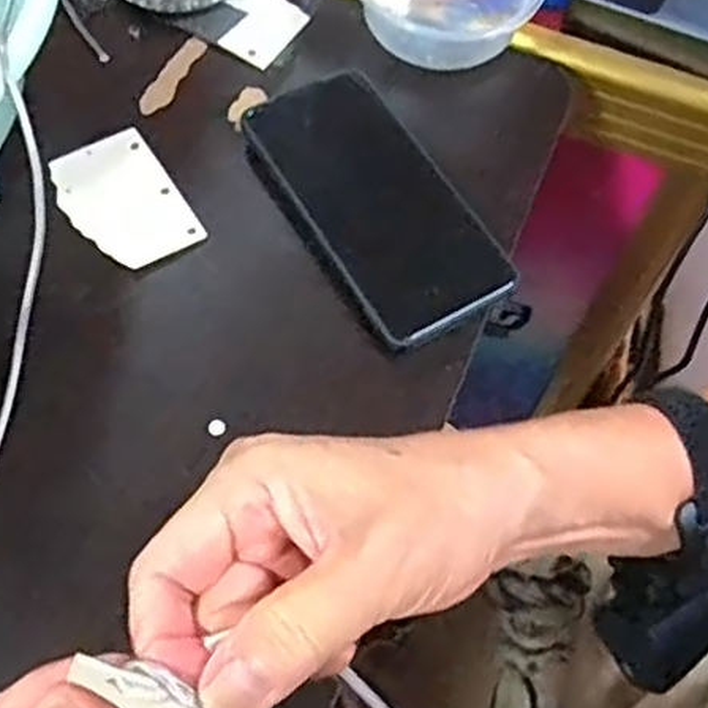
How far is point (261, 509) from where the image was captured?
10.24 inches

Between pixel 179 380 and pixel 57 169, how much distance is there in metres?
0.15

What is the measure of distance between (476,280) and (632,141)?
220mm

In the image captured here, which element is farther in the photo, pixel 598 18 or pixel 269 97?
pixel 598 18

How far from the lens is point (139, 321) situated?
444 mm

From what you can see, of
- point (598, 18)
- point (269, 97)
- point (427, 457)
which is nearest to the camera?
point (427, 457)

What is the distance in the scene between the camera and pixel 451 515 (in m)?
0.26

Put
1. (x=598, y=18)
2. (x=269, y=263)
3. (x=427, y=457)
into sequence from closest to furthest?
(x=427, y=457), (x=269, y=263), (x=598, y=18)

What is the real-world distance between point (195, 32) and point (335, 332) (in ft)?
0.72

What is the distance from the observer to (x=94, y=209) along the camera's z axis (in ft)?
1.55

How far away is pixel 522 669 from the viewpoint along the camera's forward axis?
0.55 metres

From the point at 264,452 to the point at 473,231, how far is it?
0.24 meters

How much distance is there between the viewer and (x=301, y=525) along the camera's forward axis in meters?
0.26

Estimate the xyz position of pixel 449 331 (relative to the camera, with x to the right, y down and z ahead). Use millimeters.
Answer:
(46, -12, 444)

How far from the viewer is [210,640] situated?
9.99 inches

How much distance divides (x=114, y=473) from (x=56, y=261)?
4.59 inches

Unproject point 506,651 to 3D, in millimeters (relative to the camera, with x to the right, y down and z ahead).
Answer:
(90, 175, 561)

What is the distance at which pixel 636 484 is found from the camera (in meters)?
0.31

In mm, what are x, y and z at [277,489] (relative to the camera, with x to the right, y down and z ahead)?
(-22, 37, 260)

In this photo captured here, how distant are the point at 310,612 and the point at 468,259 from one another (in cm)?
26.2

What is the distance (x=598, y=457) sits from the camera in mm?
301

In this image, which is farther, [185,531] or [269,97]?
[269,97]

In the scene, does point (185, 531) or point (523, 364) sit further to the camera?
point (523, 364)
